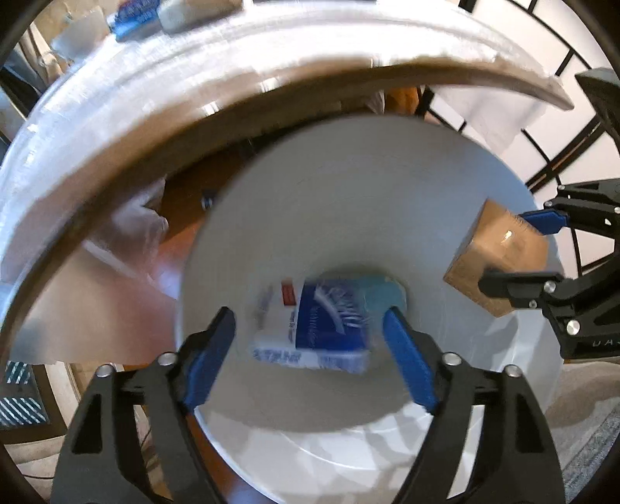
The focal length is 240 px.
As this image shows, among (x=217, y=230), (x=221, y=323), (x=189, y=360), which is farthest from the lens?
(x=217, y=230)

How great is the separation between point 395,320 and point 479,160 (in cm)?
13.1

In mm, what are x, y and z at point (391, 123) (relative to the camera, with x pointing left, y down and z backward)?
(-51, -80, -124)

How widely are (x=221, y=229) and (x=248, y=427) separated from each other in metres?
0.112

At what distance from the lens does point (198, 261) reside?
11.3cm

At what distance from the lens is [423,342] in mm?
80

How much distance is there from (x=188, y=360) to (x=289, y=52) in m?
0.108

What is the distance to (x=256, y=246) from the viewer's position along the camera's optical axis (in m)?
0.132

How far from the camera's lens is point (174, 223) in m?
0.898

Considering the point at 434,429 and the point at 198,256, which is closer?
the point at 434,429

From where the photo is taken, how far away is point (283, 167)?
0.127 metres

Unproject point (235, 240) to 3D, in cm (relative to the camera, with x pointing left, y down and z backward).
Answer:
(3.9, -0.7, -12.5)

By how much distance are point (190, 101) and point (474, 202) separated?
0.174m

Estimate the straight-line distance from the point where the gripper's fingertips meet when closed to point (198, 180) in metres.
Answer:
1.027

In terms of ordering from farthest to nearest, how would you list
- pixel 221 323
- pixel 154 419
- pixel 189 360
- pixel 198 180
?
1. pixel 198 180
2. pixel 221 323
3. pixel 189 360
4. pixel 154 419

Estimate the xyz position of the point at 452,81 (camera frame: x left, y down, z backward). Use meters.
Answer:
(-0.059, -0.070, -0.064)

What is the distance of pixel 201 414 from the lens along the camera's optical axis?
9.0 cm

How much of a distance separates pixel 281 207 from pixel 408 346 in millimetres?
97

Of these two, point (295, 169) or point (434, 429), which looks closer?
point (434, 429)

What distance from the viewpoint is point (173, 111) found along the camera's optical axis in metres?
0.051

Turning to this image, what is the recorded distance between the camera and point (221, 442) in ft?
0.284

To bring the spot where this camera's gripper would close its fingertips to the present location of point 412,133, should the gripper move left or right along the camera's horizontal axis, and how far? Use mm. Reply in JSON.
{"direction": "right", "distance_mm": 67}

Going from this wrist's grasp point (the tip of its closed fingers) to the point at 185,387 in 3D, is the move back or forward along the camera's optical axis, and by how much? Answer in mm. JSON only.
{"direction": "back", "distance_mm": 73}

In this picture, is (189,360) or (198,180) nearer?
(189,360)

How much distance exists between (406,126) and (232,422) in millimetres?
201

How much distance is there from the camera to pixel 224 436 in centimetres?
9.1

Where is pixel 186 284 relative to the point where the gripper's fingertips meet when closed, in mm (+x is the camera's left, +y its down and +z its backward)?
(60, -19, 23)
